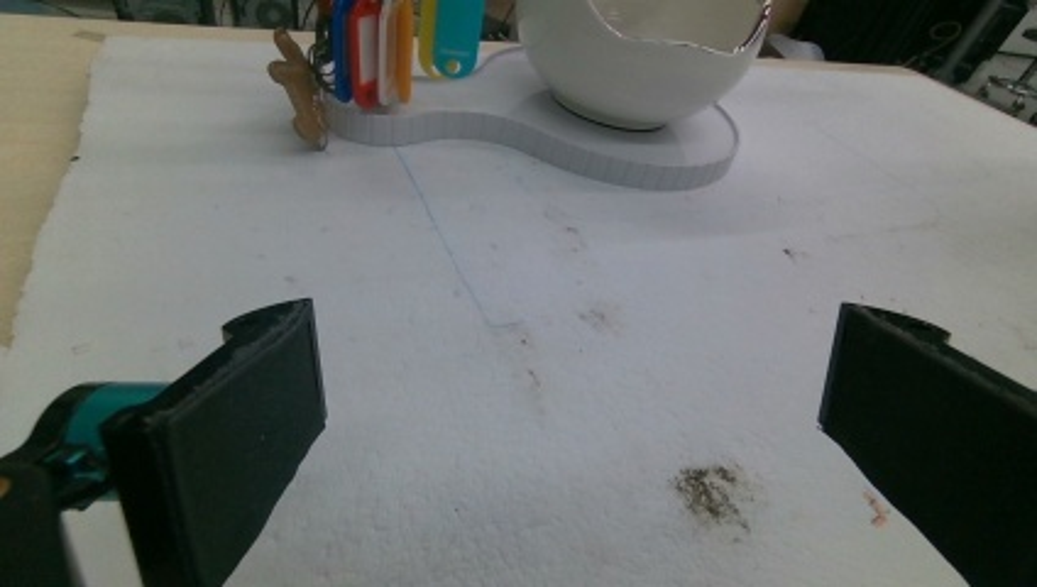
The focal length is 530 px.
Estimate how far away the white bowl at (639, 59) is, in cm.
27.4
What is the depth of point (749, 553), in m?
0.147
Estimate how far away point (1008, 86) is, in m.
3.098
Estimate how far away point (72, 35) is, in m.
0.330
